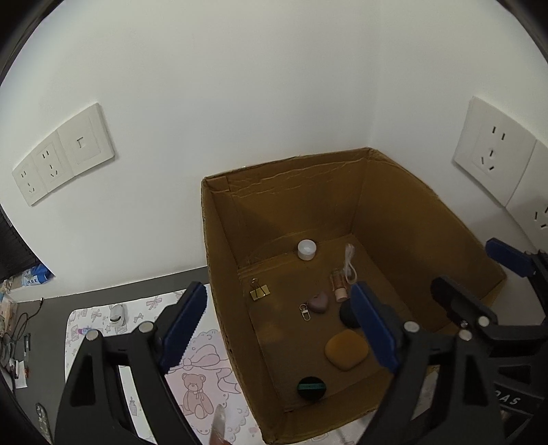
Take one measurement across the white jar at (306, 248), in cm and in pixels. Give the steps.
Actual size ≈ 4.2 cm
Endpoints: (306, 239), (306, 261)
Size in the image = 261 − 239 = 22 px
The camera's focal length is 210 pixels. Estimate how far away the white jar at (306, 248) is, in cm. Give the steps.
Depth = focal length × actual size ÷ size in the image = 210 × 4.2 ÷ 22 = 40.1 cm
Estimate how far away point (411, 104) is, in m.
0.208
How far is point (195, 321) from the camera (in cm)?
9.2
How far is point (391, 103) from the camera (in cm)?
24.3
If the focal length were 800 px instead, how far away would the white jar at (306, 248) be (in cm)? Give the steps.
Depth = focal length × actual size ÷ size in the image = 800 × 4.2 ÷ 22 = 152.7 cm
